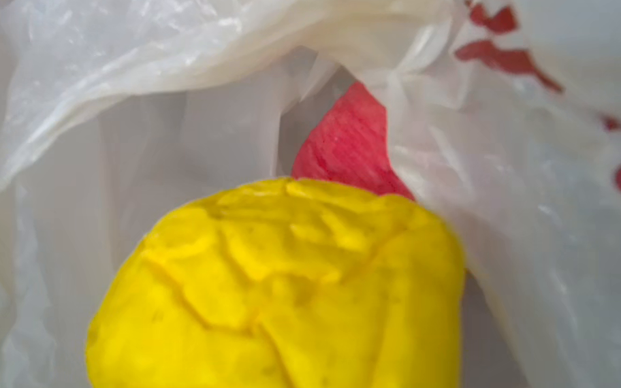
> Quick one: point (177, 229) nearer the lens than point (94, 54)? Return a boolean.
true
> From where this photo was taken, how far away is point (111, 48)? Measure in inches. Use a full sentence.
The camera is separated from point (111, 48) by 3.8 inches.
> Depth estimate for point (105, 318), please. Measure in inches. Use a full sentence.
The scene depth at point (105, 318) is 2.9 inches.
> For this image, determine the depth of point (206, 372). Measure in inches. Use a full sentence.
The range from the camera to point (206, 372) is 2.6 inches.
> Relative to the camera, is point (216, 355) farther off than point (194, 61)? Return a boolean.
false
